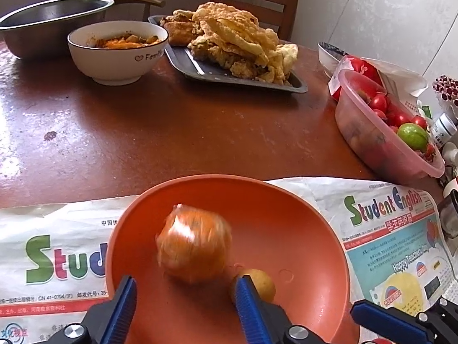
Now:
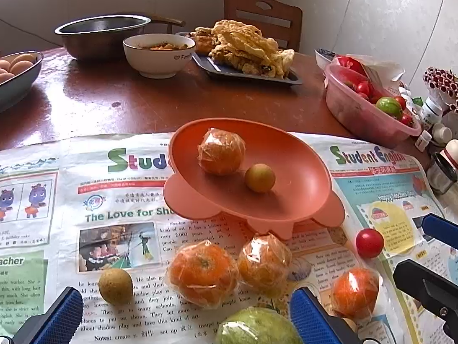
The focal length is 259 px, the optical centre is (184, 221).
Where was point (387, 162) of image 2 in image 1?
[405, 210]
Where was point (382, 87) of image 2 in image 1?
[398, 100]
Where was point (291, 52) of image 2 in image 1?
[294, 47]
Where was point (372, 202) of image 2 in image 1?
[386, 278]
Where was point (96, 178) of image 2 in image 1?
[12, 295]
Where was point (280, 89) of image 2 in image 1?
[280, 99]
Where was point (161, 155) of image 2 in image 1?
[102, 247]
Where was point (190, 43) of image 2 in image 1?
[162, 35]
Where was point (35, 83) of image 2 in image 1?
out of view
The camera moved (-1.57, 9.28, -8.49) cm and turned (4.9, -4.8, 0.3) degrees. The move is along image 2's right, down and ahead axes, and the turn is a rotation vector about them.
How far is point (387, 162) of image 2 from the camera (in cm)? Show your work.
In image 1: (405, 210)
Lens distortion: too large to triangulate
Depth ≈ 29.6 cm
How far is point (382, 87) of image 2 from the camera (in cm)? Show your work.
In image 1: (398, 100)
Lens distortion: too large to triangulate
Depth ≈ 36.4 cm
